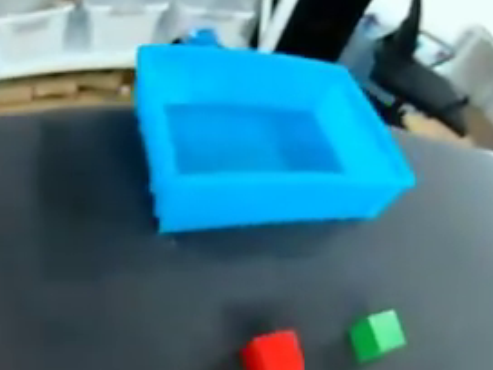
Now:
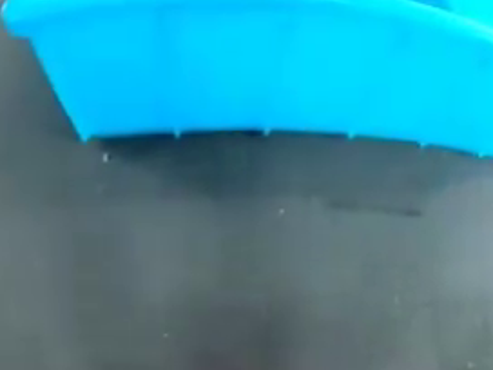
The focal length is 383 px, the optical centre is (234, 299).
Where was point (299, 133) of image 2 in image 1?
[258, 224]
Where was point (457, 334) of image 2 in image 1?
[344, 304]
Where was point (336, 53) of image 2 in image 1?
[282, 193]
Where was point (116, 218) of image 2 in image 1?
[187, 272]
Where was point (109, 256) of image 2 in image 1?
[189, 290]
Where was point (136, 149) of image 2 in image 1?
[186, 237]
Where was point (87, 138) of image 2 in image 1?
[165, 231]
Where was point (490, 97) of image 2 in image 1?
[345, 195]
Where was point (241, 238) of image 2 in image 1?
[245, 276]
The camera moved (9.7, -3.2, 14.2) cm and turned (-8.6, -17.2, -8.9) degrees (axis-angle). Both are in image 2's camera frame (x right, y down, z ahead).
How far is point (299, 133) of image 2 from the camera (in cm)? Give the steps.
Match in image 1: (258, 224)
Lens distortion: too large to triangulate
Depth by eye ≈ 14.0 cm
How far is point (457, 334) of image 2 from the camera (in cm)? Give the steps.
Match in image 1: (344, 304)
Lens distortion: too large to triangulate
Depth by eye ≈ 12.8 cm
